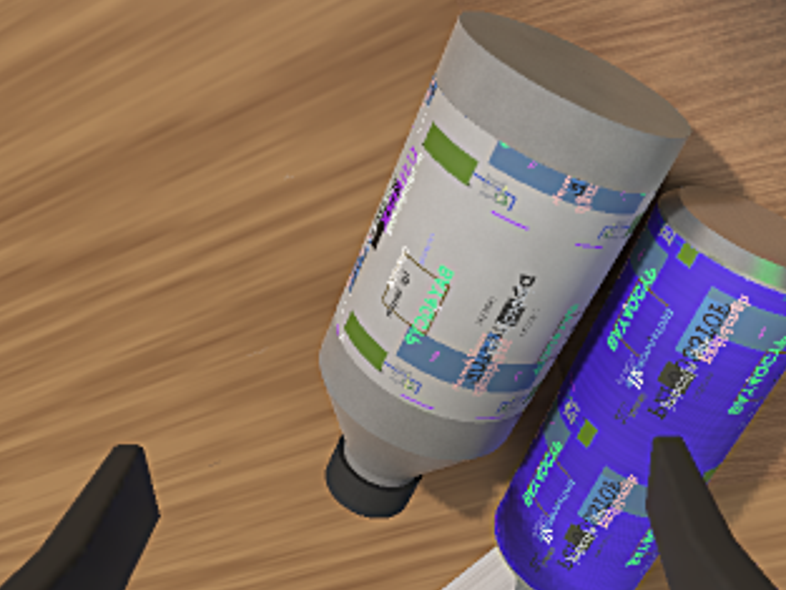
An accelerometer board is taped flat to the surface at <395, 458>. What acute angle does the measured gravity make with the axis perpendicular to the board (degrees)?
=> 32
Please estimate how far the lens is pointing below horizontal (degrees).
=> 59
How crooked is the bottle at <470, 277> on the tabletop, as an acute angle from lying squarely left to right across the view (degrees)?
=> 69
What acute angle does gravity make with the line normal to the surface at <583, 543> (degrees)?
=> 9
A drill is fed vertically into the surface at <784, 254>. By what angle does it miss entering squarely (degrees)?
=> 89
